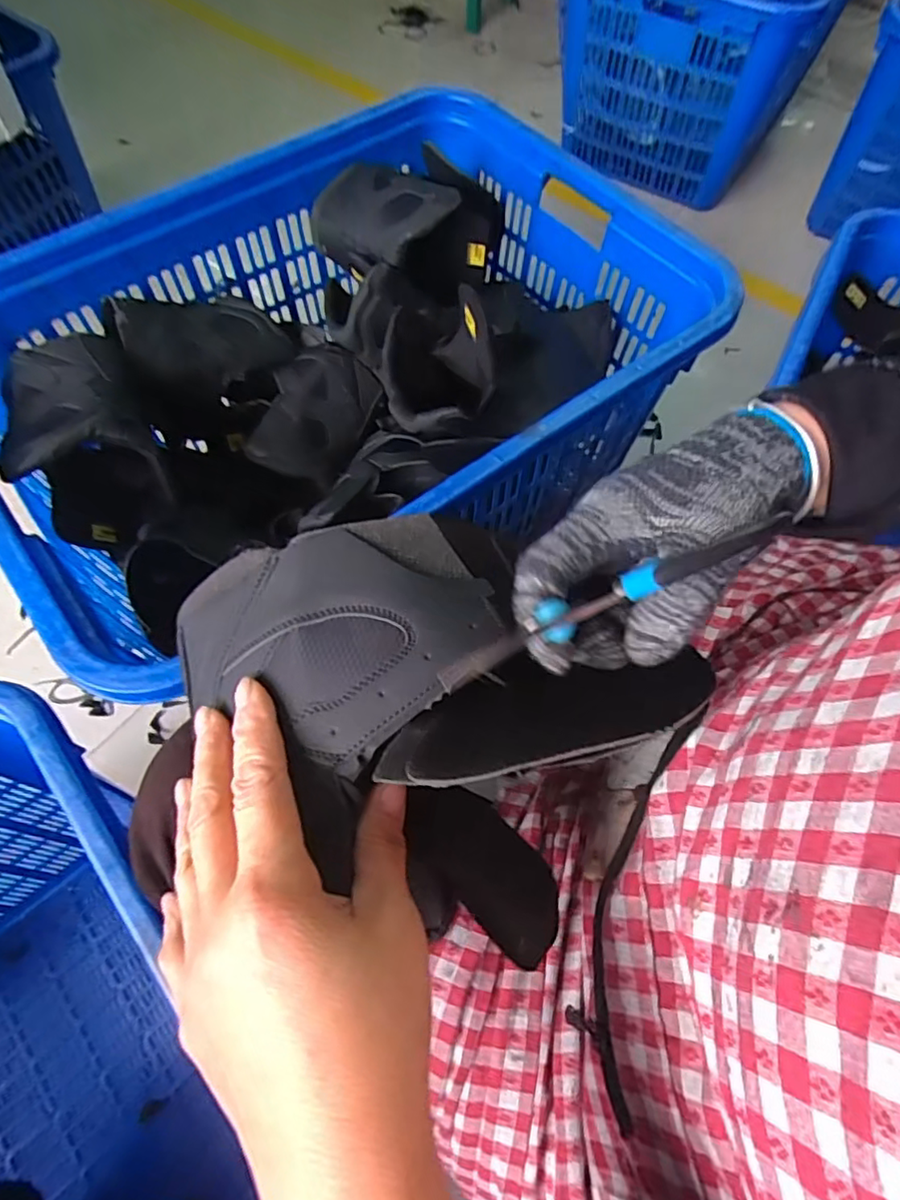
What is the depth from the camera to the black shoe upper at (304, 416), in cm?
80.5
